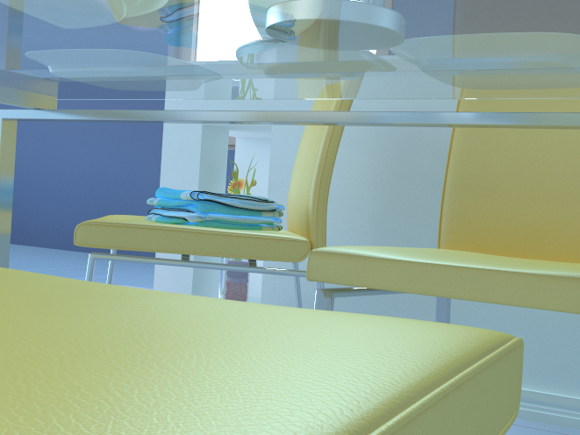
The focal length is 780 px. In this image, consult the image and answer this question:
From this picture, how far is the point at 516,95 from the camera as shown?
3.01 ft

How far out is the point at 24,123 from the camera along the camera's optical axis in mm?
5536

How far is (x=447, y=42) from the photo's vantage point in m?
0.66

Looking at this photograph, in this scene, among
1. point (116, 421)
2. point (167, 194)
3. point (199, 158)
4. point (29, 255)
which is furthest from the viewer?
point (29, 255)

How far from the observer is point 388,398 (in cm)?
23

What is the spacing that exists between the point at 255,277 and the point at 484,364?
2125 mm

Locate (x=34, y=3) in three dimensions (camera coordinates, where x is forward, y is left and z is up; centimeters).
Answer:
(63, 20, 17)

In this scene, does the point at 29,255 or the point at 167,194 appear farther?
the point at 29,255

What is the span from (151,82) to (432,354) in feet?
2.71

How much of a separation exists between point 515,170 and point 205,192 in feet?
1.72

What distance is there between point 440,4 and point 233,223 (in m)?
0.89

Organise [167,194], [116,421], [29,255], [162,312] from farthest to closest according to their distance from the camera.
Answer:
[29,255] > [167,194] > [162,312] > [116,421]

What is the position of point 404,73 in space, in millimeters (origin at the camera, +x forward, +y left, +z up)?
(826, -122, 154)

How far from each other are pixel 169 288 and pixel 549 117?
1436mm

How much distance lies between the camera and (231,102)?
2.04 meters

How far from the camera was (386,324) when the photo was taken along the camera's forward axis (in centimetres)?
34

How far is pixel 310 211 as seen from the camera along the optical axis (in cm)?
134

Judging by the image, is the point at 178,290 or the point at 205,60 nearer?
the point at 205,60

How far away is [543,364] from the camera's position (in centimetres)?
163

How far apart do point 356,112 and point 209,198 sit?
45 cm

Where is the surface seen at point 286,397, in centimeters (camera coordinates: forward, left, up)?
(22, 0, -5)

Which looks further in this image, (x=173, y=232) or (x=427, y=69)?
(x=173, y=232)

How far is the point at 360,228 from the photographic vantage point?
1.85 m
